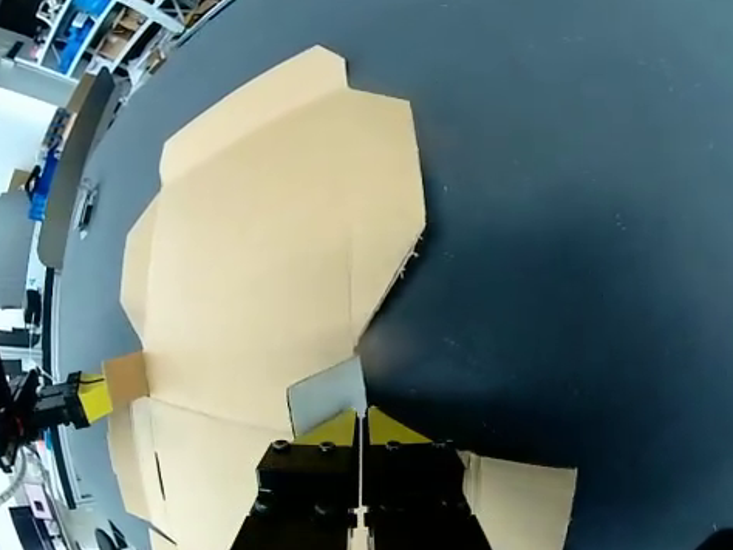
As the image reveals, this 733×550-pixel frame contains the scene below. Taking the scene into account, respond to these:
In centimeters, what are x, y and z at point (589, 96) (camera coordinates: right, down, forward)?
(9.4, -7.8, 9.9)

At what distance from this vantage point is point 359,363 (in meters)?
0.12

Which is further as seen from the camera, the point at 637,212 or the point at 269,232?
the point at 269,232

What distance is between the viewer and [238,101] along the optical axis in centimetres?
20.2

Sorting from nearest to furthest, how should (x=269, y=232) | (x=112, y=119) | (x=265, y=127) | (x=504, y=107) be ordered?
(x=504, y=107) < (x=269, y=232) < (x=265, y=127) < (x=112, y=119)

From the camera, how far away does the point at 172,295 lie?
20.0 cm

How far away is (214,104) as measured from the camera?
0.746 feet

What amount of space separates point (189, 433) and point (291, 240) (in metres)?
0.14

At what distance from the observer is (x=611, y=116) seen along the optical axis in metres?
0.09

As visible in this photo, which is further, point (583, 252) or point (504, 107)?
point (504, 107)

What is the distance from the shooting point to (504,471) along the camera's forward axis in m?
0.09

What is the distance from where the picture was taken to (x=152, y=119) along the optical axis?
0.31 metres

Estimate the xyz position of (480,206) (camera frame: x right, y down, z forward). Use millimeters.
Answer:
(43, -26, 116)

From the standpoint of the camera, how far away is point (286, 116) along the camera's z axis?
0.572 feet

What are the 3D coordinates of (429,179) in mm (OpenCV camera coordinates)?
(25, -39, 128)

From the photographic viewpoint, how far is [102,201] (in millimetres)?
356

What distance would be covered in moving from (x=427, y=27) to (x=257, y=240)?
0.506 ft

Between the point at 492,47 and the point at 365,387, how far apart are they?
0.17 meters

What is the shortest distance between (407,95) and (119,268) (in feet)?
1.02

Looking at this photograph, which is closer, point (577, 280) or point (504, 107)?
point (577, 280)

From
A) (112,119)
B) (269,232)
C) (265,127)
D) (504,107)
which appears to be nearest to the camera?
(504,107)

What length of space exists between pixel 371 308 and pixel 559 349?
72 mm

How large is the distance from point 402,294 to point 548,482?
9.1 cm
